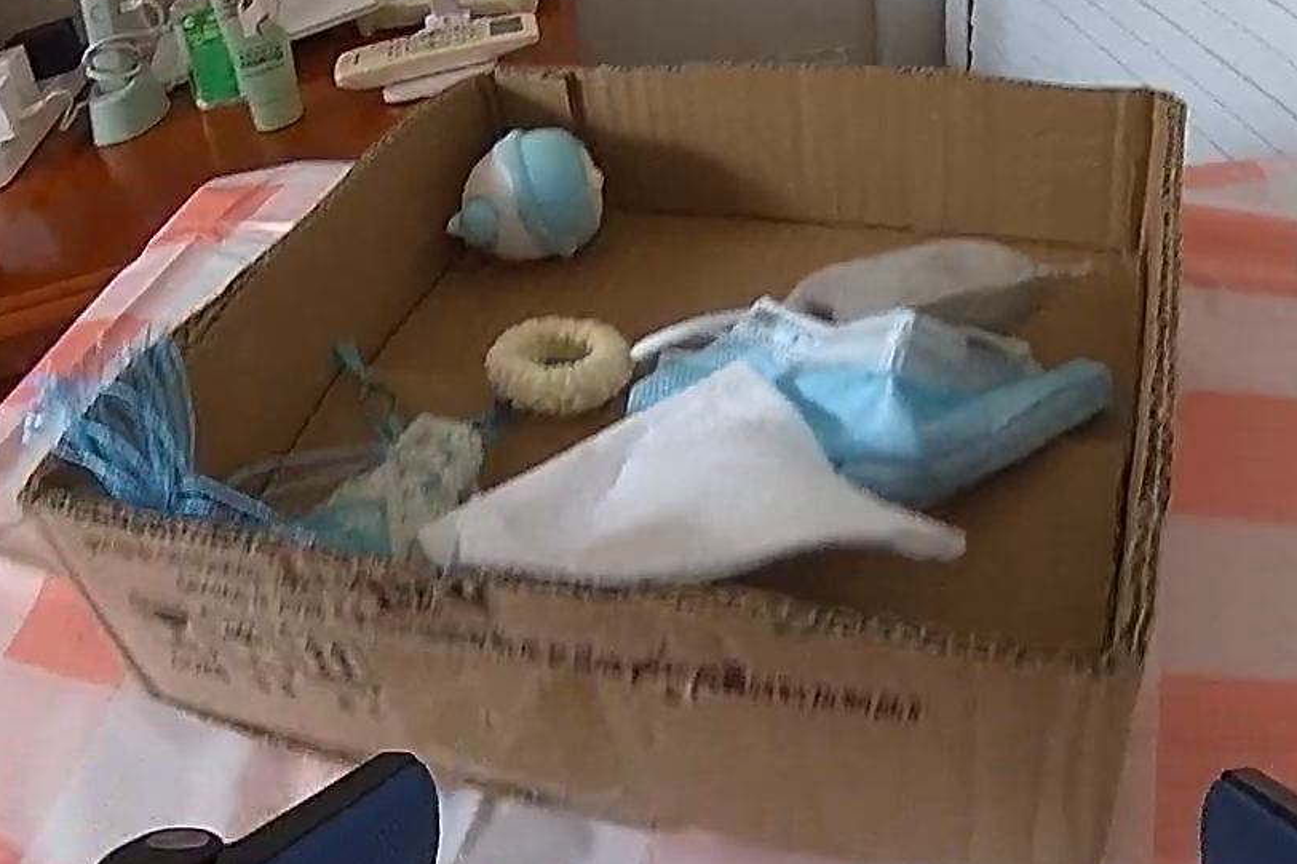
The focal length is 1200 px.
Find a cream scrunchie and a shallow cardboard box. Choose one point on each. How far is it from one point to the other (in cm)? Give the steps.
Cream scrunchie: at (555, 364), depth ≈ 35.5 cm
Shallow cardboard box: at (706, 729), depth ≈ 22.1 cm
Difference in the image plane ≈ 10.3 cm
Depth difference = 35.5 - 22.1 = 13.4 cm
Straight-line distance = √(difference in the image plane² + depth difference²) = √(10.3² + 13.4²) = 16.9 cm
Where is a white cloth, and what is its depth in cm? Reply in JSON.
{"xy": [690, 497], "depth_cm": 25.2}
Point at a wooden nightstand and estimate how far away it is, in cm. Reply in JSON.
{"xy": [51, 233], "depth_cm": 63.0}
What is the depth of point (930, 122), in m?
0.39
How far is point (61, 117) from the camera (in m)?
0.75
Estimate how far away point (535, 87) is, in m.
0.41
